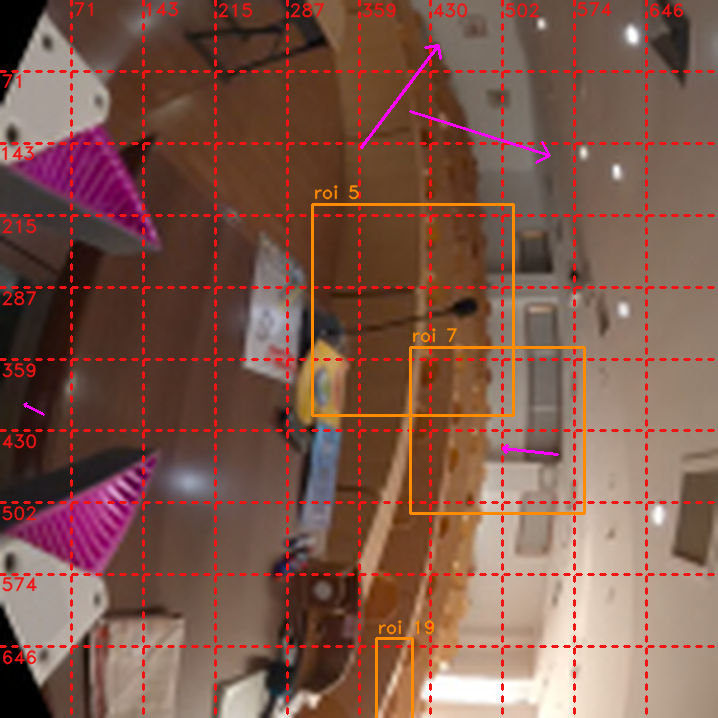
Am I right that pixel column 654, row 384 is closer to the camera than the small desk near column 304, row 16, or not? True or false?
false

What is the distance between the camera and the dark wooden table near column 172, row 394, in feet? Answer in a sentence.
The distance between the lens and the dark wooden table near column 172, row 394 is 1.9 ft.

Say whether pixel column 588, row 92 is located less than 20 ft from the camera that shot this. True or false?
true

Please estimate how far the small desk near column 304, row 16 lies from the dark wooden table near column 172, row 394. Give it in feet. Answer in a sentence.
The straight-line distance between the small desk near column 304, row 16 and the dark wooden table near column 172, row 394 is 6.5 ft.

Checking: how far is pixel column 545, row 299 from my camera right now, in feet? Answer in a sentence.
Along the camera's viewing axis, pixel column 545, row 299 is 24.1 ft out.

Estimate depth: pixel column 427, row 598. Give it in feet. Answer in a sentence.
The range from the camera to pixel column 427, row 598 is 11.8 ft.

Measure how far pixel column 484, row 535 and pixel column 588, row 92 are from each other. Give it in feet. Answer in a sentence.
Measured in 3D, the distance from pixel column 484, row 535 to pixel column 588, row 92 is 22.0 ft.

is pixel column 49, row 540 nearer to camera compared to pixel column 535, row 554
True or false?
true

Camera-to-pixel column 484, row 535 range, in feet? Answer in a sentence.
The z-distance from the camera to pixel column 484, row 535 is 21.7 ft.

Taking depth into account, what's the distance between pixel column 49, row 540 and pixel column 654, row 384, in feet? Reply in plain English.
Straight-line distance, pixel column 49, row 540 to pixel column 654, row 384: 9.0 ft.

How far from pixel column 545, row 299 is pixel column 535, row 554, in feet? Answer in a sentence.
As the crow flies, pixel column 535, row 554 to pixel column 545, row 299 is 15.3 ft.

